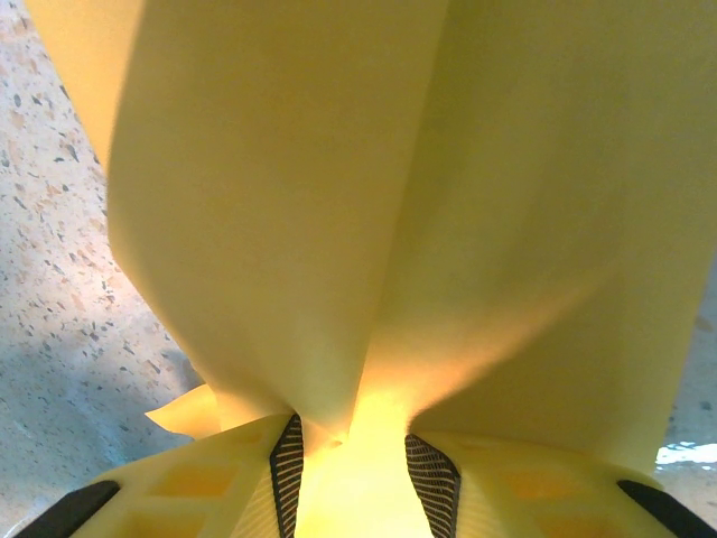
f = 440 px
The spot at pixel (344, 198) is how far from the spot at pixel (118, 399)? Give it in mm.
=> 112 millimeters
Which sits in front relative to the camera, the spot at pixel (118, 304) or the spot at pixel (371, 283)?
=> the spot at pixel (371, 283)
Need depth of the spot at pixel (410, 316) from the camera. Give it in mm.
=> 71 millimeters
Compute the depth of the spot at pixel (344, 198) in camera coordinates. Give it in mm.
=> 64 millimeters
